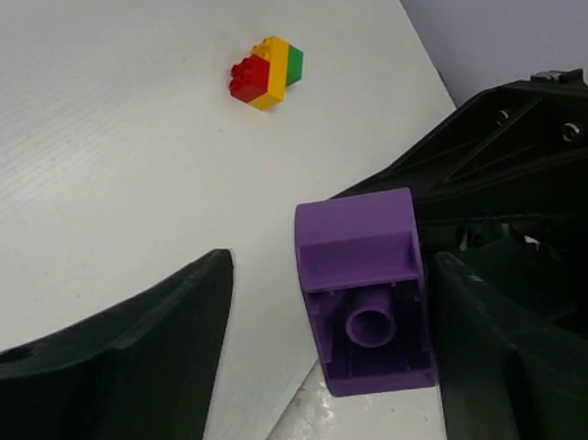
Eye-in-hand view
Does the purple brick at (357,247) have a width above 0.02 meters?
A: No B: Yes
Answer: B: Yes
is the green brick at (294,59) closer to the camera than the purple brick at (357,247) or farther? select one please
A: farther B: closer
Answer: A: farther
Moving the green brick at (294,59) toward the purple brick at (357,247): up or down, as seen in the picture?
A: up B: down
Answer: B: down
